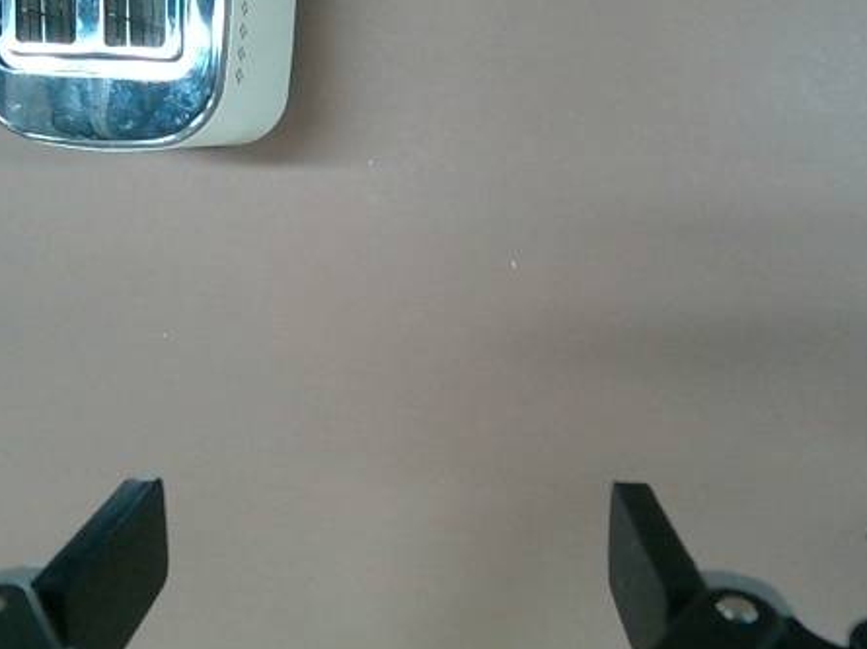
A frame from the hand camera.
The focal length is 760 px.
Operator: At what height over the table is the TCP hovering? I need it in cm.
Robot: approximately 44.9 centimetres
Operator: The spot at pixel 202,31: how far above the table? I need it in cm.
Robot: approximately 17.5 centimetres
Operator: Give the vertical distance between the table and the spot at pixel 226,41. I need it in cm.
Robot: approximately 17.1 centimetres
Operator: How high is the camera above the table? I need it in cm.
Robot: approximately 60.2 centimetres
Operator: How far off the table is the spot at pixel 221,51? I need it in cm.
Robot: approximately 17.3 centimetres
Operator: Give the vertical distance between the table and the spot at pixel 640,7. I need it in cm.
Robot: approximately 0.0 centimetres
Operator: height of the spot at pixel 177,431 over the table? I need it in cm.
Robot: approximately 0.0 centimetres
